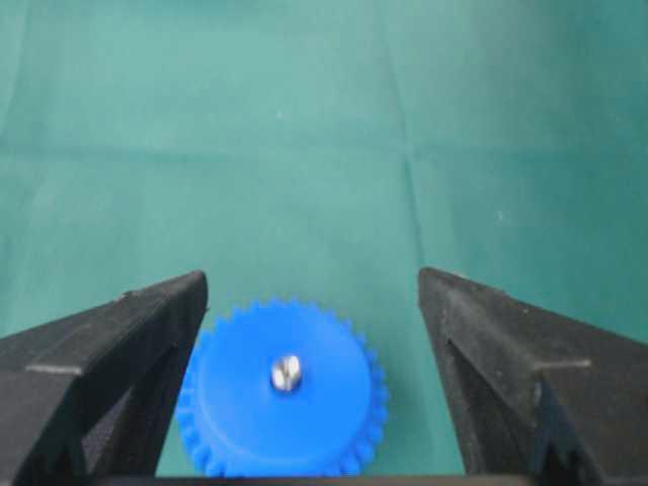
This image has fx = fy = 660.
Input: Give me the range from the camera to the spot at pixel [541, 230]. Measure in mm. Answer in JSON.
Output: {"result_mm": 357}
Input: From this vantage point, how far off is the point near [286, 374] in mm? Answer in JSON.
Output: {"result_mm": 261}
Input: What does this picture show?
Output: A round blue gear-like part with a toothed edge and a small metallic centre sits on a green cloth-like surface between two dark gripper fingers.
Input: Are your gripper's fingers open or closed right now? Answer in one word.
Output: Open
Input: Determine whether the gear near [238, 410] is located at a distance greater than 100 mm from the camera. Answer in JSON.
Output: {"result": true}
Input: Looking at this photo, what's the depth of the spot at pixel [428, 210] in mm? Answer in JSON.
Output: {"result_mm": 357}
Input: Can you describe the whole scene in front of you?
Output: Your two dark gripper fingers reach in from the lower left and lower right, with a blue toothed disc between them. The disc has a small shiny metallic piece at its centre. Behind it, a green surface with visible crease lines fills the rest of the view.
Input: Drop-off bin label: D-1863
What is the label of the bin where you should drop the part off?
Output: The drop-off bin is labelled D-1863.
